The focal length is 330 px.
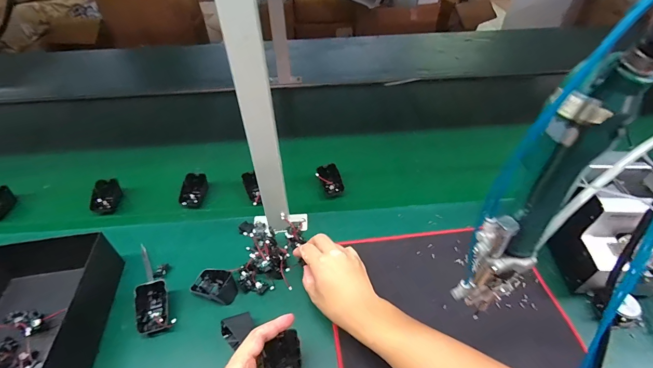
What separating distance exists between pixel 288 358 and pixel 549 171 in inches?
13.63

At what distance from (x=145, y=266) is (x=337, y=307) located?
1.136 feet

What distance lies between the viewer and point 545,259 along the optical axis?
1.794 ft

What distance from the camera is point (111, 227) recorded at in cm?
60.5

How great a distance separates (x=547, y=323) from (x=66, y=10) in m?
2.60

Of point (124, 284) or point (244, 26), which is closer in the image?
point (244, 26)

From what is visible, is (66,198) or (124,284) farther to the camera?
(66,198)

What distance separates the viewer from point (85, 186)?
2.240 ft

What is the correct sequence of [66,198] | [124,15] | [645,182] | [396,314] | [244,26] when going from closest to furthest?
[244,26], [396,314], [645,182], [66,198], [124,15]

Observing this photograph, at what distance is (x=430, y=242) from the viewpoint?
56.7 cm

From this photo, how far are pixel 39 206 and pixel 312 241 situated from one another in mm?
573

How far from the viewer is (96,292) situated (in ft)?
1.58

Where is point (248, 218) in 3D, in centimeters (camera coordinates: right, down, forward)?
(-14.8, 6.5, 62.0)

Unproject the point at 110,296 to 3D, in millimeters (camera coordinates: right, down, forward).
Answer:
(-340, 177, 518)

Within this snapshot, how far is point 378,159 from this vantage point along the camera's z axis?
68.2cm

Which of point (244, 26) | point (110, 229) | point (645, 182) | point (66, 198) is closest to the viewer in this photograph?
point (244, 26)

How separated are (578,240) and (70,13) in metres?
2.48

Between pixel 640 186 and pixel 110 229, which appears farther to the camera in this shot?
pixel 110 229

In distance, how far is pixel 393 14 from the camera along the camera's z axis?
1.59m

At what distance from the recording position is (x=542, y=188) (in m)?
0.26

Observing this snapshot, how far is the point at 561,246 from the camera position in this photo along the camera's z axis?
0.51 meters

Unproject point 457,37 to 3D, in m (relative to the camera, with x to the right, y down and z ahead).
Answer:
(0.464, -0.518, 1.140)

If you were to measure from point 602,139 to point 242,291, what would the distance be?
1.612ft
